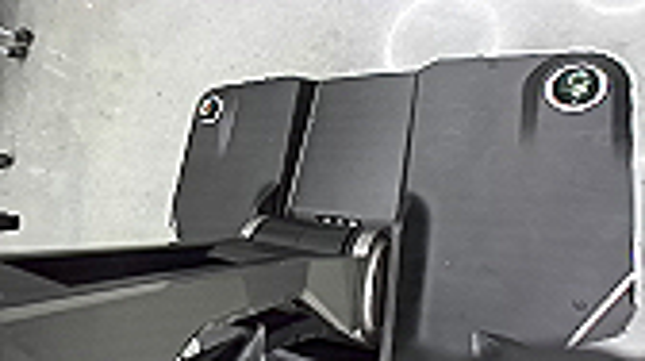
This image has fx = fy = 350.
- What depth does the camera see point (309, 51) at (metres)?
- Looking through the camera, point (309, 51) is about 0.883 metres away.
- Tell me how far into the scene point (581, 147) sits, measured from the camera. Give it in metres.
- The camera sees point (581, 147) at a depth of 0.372 metres.
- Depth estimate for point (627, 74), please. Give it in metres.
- Point (627, 74) is at a depth of 0.366 metres.
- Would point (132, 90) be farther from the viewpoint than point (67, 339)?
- Yes
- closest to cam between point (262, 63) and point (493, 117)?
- Comparing how far point (262, 63) and point (493, 117) are from the camera, the nearer is point (493, 117).
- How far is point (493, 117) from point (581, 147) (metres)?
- Taking depth into account, point (493, 117) and point (581, 147) are 0.095 metres apart.
